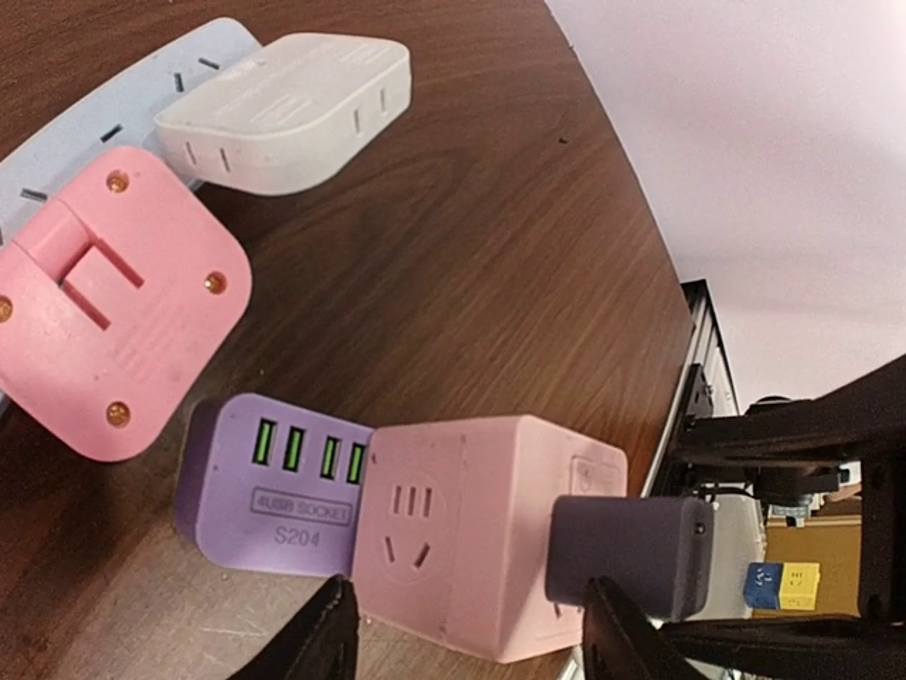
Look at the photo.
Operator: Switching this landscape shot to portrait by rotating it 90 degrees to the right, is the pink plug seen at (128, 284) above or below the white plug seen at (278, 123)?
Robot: above
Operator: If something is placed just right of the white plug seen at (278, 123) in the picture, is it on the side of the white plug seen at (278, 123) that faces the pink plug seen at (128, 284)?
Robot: no
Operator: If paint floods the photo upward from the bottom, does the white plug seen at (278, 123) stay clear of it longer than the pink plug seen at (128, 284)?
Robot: yes
